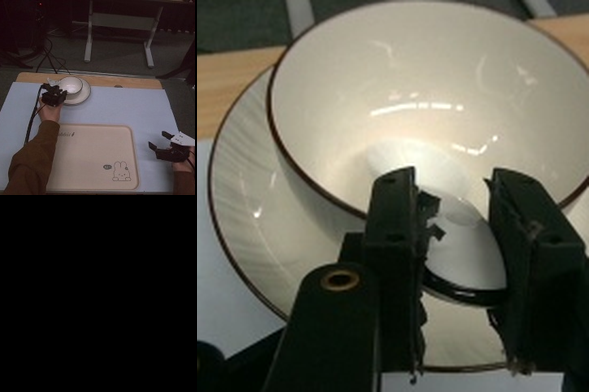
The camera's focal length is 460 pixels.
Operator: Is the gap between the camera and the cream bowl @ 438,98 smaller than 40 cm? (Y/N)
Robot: Y
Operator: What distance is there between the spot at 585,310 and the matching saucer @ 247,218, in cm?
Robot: 13.8
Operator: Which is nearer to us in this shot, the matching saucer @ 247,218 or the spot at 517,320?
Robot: spot at 517,320
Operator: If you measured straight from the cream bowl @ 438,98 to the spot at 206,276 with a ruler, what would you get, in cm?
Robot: 12.2
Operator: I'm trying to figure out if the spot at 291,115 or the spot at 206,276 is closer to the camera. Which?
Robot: spot at 291,115
